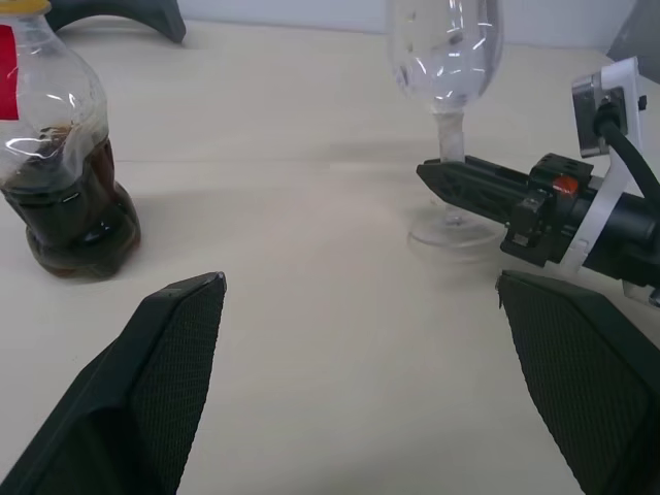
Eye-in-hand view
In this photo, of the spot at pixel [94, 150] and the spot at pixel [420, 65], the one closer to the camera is the spot at pixel [94, 150].
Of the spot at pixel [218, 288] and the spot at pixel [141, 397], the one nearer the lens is the spot at pixel [141, 397].
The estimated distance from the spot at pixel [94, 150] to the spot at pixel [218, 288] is 16.1 centimetres.
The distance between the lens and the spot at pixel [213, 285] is 9.5 centimetres.
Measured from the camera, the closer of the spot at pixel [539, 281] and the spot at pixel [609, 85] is the spot at pixel [539, 281].
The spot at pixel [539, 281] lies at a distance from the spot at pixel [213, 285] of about 7.3 centimetres.
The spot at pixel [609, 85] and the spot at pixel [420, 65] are 10.0 centimetres apart.
